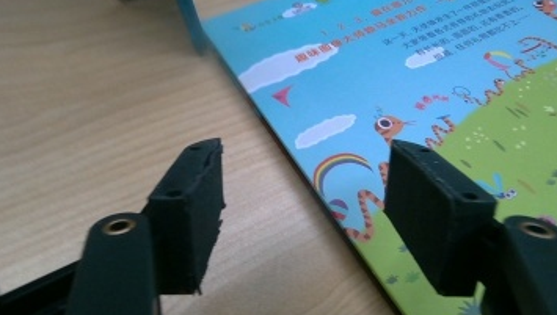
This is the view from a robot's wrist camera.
1. The spot at pixel (x=281, y=215) or the spot at pixel (x=495, y=204): which one is farther away from the camera?
spot at pixel (x=281, y=215)
2. Is the distance from the camera to the spot at pixel (x=344, y=210) greater than the distance to the spot at pixel (x=93, y=119)?
nope
3. So how far away from us is the spot at pixel (x=427, y=102) in this picture, in m? Just the number.
0.167
4. What's the range from the camera to the spot at pixel (x=298, y=68), in m? Just the number.
0.187
5. Please report the distance between the lens and the spot at pixel (x=19, y=160). Use m. Just the number.
0.147
6. Give the 3D distance separating the spot at pixel (x=281, y=215) and the spot at pixel (x=298, y=68). Use m. Just the number.
0.085
